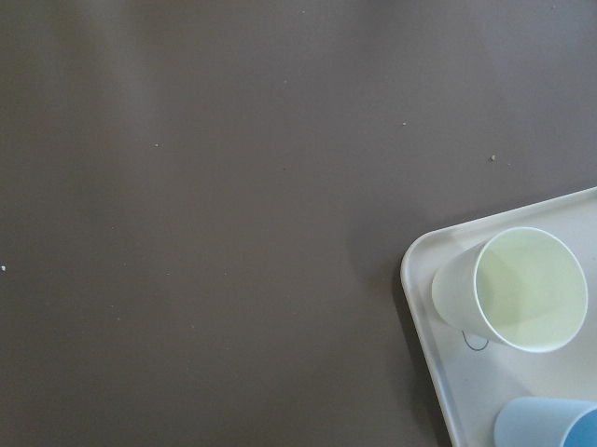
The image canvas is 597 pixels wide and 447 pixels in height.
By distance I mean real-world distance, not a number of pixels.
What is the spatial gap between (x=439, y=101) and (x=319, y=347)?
9.17 inches

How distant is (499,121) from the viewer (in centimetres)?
38.3

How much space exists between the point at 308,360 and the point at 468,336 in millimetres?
129

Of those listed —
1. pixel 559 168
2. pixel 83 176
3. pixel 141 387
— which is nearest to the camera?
pixel 141 387

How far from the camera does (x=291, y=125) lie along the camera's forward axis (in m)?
0.354

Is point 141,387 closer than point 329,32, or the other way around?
point 141,387

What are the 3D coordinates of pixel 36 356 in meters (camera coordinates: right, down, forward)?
(-0.179, 0.089, 0.295)

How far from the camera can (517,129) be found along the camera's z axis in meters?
0.384

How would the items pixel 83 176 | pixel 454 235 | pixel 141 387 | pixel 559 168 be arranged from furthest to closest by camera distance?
1. pixel 559 168
2. pixel 454 235
3. pixel 83 176
4. pixel 141 387

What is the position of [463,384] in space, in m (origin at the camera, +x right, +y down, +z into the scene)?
(0.126, 0.121, 0.332)

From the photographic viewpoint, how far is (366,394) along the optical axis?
12.67 inches

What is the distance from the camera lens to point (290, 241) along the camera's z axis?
0.336 meters

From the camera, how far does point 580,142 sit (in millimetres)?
391

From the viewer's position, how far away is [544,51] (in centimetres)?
40.5

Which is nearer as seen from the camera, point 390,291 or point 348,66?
point 390,291

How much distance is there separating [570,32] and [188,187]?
0.387 meters

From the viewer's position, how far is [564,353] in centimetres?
35.0

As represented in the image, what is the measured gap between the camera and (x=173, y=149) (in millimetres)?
336

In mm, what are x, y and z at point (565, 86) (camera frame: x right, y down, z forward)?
(247, -130, 401)

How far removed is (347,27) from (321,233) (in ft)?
0.608

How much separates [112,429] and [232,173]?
0.200m

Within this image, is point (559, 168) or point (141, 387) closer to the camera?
point (141, 387)

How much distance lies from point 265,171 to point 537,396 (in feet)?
0.912
